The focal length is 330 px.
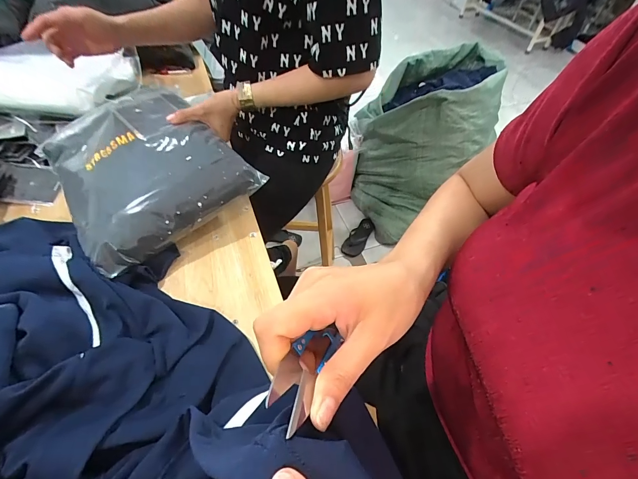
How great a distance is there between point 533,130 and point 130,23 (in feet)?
2.232

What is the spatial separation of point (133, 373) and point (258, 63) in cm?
51.0

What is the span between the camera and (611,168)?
7.07 inches

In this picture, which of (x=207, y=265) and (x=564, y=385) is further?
(x=207, y=265)

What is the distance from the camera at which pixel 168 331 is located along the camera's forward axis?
0.407m

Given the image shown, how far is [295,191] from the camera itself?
69.0cm

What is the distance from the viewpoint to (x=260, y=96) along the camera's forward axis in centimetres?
55.3

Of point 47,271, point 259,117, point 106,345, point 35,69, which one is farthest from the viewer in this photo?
point 35,69

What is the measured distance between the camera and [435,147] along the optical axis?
1262 millimetres

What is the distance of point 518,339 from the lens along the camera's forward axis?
0.637 feet

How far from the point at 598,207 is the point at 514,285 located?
0.200 feet

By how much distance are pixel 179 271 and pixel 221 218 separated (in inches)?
4.50

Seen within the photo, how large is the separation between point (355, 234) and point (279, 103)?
0.998m

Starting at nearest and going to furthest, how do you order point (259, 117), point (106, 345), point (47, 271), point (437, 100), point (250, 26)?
point (106, 345) < point (47, 271) < point (250, 26) < point (259, 117) < point (437, 100)

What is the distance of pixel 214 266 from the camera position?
1.651 ft

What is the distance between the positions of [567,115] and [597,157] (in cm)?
4.2

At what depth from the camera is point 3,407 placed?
0.948 ft

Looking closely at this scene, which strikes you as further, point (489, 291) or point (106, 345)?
point (106, 345)

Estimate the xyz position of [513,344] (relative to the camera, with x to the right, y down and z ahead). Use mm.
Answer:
(117, 63, 196)

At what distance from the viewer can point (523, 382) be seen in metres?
0.186

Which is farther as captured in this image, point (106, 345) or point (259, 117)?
point (259, 117)

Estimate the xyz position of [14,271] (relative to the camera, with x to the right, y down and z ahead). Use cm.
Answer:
(-36.7, 3.8, 39.4)

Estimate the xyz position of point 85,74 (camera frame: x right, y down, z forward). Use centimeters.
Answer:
(-53.4, -37.8, 74.8)
